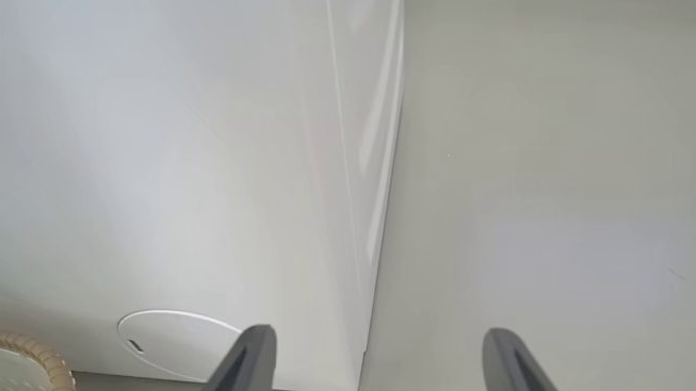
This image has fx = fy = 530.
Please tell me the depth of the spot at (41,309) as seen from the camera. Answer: The camera is separated from the spot at (41,309) by 33 centimeters.
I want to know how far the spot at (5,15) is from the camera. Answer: The z-distance from the camera to the spot at (5,15) is 18 centimeters.
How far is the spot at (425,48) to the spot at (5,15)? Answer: Going straight from the spot at (425,48) to the spot at (5,15) covers 62 centimeters.
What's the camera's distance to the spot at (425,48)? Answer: The scene depth at the spot at (425,48) is 74 centimeters.
